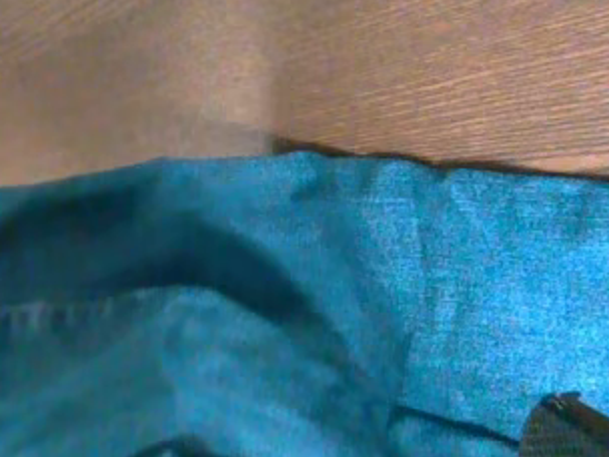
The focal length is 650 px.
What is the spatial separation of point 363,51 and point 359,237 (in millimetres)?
95

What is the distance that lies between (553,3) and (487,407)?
0.190 m

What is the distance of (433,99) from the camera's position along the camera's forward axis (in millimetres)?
305

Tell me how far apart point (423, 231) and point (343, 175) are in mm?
50

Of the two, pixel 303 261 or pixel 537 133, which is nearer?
pixel 537 133

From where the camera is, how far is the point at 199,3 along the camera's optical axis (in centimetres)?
36.6

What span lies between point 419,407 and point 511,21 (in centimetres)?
20.0

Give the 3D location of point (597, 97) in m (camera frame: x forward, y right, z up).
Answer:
(0.267, 0.113, 0.052)

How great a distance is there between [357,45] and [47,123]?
28.6cm

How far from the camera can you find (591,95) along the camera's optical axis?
26.8cm

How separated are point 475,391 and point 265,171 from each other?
6.02 inches

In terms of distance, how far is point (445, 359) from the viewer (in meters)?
0.340

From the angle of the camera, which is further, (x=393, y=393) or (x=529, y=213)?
(x=393, y=393)

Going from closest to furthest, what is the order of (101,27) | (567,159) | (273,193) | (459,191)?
(567,159) → (459,191) → (273,193) → (101,27)

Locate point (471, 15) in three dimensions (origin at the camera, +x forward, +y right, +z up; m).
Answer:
(0.283, 0.071, 0.091)

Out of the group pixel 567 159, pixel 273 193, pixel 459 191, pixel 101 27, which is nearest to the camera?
pixel 567 159

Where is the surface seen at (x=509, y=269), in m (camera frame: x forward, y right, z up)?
(0.311, 0.092, -0.018)

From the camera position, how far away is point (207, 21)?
0.367 meters

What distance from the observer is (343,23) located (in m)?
0.319

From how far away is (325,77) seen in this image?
0.333 m

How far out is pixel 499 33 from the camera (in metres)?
0.280

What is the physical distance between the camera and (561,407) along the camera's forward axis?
0.094 m

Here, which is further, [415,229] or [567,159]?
[415,229]
